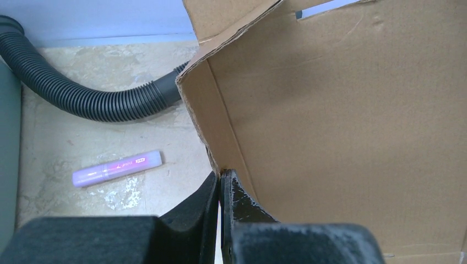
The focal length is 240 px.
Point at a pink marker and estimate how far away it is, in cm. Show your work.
Position in the image: (106, 171)
Endpoints: (73, 180), (160, 157)
Size in the image = √((160 - 73)² + (180 - 157)²) = 90 px
Physical size ≈ 11.7 cm
Distance from the camera = focal length × physical size / size in the image = 240 × 11.7 / 90 = 31.2 cm
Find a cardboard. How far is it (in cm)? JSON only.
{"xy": [325, 94], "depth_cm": 18.0}
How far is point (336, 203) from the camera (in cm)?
22.0
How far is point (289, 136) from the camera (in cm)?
19.6
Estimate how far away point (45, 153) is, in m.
0.345
